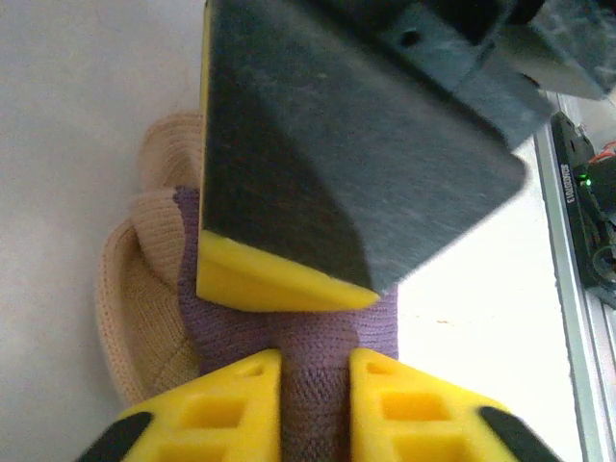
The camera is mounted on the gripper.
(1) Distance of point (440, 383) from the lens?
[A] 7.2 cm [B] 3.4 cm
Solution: A
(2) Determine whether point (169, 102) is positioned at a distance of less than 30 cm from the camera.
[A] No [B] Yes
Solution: B
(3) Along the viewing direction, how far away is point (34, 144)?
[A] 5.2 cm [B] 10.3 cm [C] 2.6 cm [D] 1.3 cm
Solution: B
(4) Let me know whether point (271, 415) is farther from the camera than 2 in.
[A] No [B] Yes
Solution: B
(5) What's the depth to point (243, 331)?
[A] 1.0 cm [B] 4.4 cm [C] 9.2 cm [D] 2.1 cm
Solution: C
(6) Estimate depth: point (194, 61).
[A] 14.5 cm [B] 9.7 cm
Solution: A
